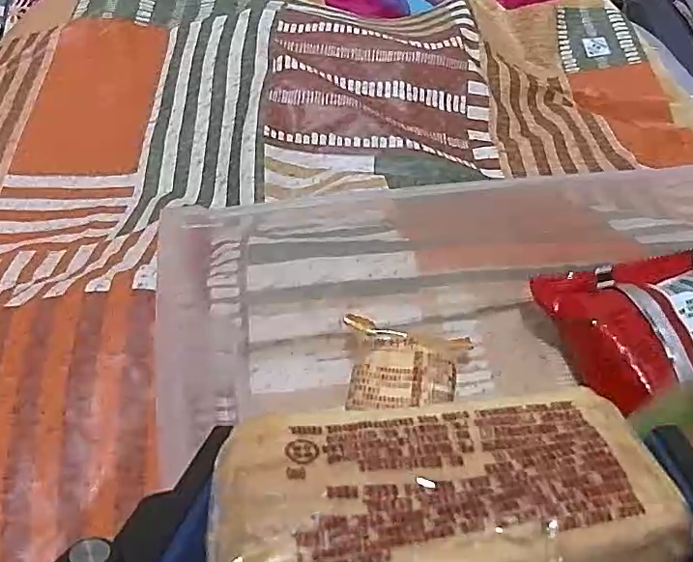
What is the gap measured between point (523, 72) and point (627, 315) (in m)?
0.392

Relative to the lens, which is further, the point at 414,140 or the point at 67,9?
the point at 67,9

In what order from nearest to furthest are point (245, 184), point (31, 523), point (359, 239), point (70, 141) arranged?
point (31, 523), point (359, 239), point (245, 184), point (70, 141)

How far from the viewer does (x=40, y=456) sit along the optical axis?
0.667 ft

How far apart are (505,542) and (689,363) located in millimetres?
169

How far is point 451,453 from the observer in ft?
0.302

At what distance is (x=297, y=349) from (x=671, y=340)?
0.495 ft

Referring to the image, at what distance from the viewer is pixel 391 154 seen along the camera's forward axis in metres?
0.431

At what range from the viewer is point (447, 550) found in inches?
2.94

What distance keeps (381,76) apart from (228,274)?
28.5 centimetres

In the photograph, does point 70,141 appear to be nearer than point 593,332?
No

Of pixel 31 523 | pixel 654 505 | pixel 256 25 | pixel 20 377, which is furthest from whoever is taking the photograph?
pixel 256 25

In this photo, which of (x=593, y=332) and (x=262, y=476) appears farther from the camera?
(x=593, y=332)

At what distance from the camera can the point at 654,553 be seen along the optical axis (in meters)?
0.074

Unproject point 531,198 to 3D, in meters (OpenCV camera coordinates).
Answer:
(0.068, -0.031, 0.212)

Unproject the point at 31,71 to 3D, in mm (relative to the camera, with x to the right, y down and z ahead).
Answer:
(-292, -183, 459)

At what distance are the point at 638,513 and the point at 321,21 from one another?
1.678 feet

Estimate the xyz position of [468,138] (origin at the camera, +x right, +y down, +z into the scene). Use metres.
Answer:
(0.099, -0.119, 0.478)

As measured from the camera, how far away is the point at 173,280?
0.841 feet

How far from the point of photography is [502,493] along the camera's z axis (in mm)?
83

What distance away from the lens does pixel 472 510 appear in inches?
3.16

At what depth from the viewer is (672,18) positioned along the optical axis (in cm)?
130.0

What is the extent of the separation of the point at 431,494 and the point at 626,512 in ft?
0.097
